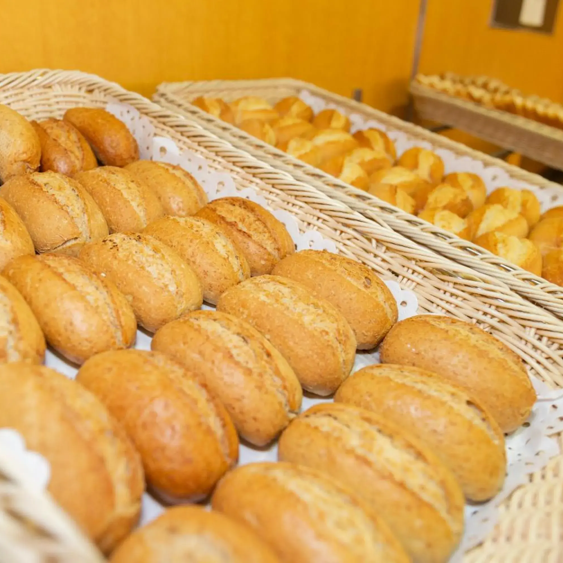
Q: Please tell me the depth of the crusty bread roll at column 68, row 445 as seen from the camera. Use inches. Roughly is fine.
A: Somewhere near 12in.
